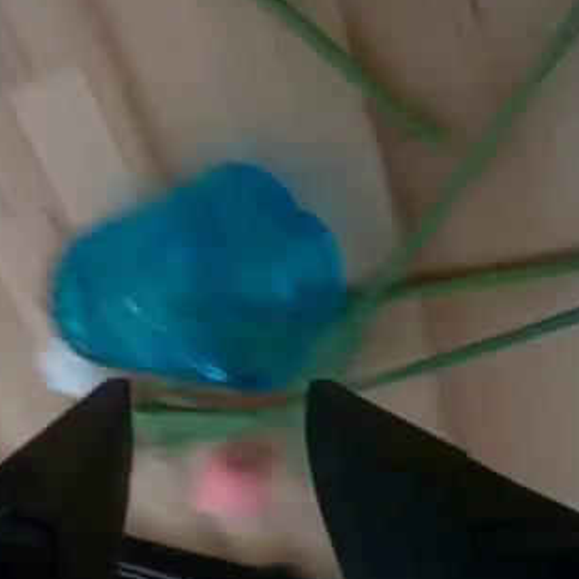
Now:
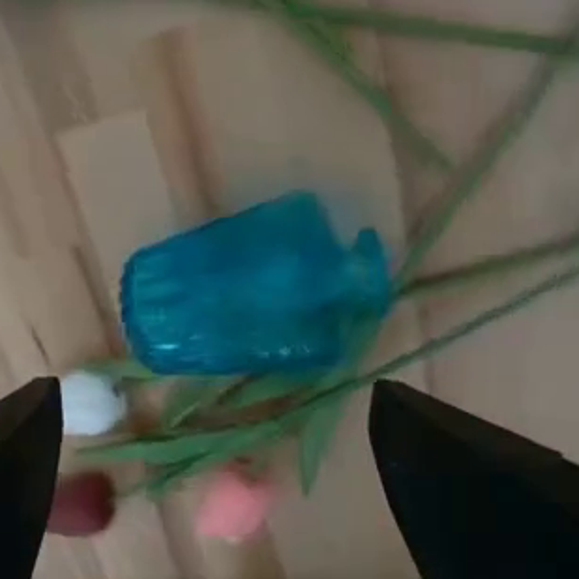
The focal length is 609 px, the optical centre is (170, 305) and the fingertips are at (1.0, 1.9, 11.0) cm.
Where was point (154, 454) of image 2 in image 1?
[155, 421]
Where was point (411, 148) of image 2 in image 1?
[390, 113]
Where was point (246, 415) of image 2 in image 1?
[230, 401]
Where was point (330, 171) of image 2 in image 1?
[294, 135]
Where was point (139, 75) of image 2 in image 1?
[66, 24]
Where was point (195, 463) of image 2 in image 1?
[194, 439]
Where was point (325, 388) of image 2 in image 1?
[296, 391]
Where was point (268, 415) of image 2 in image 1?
[245, 407]
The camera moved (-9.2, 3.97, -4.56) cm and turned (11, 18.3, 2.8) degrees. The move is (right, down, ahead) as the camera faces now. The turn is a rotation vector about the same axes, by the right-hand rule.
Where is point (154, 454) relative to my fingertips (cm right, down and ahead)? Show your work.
Same point in image 1: (155, 421)
Lens distortion: small
Corrected for the turn = (155, 421) rotated by (-11, -18.3, -2.8) degrees = (-46, 567)
Shift in x = -46 - 154 = -200 px
Pixels from centre = -46 - 170 = -216 px
Depth = (focal length * move right - pixels from centre * move ahead) / shift = (609 * (-9.2) - (-216) * (-4.56)) / (-200) = (-5602.8 - 984.96) / (-200) = -6587.76 / (-200) = 32.9 cm
Right of the camera = (x - centre x) * depth / focal length = (154 - 170) * 32.9 / 609 = -0.9 cm
Down from the camera = (y - centre y) * depth / focal length = (454 - 305) * 32.9 / 609 = 8.0 cm
Offset = (right, down, depth) - fingertips = (-0.9, 8.0, 32.9) - (1.0, 1.9, 11.0) = (-1.9, 6.1, 21.9) cm
Would the fingertips close on that exact spot? no
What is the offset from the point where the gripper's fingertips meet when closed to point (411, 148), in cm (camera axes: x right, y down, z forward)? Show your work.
Same point in image 1: (390, 113)
Lens distortion: small
Corrected for the turn = (390, 113) rotated by (-11, -18.3, -2.8) degrees = (176, 239)
Shift in x = 176 - 411 = -235 px
Pixels from centre = 176 - 170 = 6 px
Depth = (focal length * move right - pixels from centre * move ahead) / shift = (609 * (-9.2) - 6 * (-4.56)) / (-235) = (-5602.8 - (-27.36)) / (-235) = -5575.44 / (-235) = 23.7 cm
Right of the camera = (x - centre x) * depth / focal length = (411 - 170) * 23.7 / 609 = 9.4 cm
Down from the camera = (y - centre y) * depth / focal length = (148 - 305) * 23.7 / 609 = -6.1 cm
Offset = (right, down, depth) - fingertips = (9.4, -6.1, 23.7) - (1.0, 1.9, 11.0) = (8.4, -8.0, 12.7) cm
Would the fingertips close on that exact spot? no
